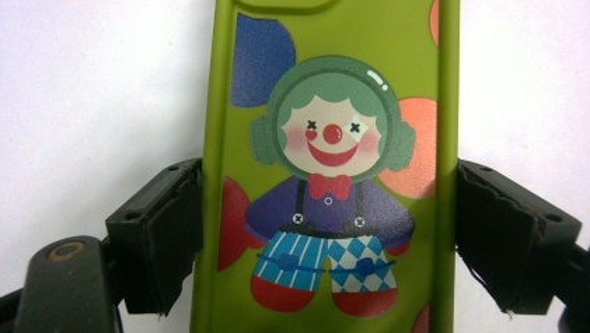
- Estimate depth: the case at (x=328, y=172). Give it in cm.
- 8 cm.
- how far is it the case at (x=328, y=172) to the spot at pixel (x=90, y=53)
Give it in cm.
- 12 cm.
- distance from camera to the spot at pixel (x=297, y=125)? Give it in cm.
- 8 cm.
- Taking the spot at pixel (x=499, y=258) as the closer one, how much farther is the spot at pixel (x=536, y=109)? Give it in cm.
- 5 cm.
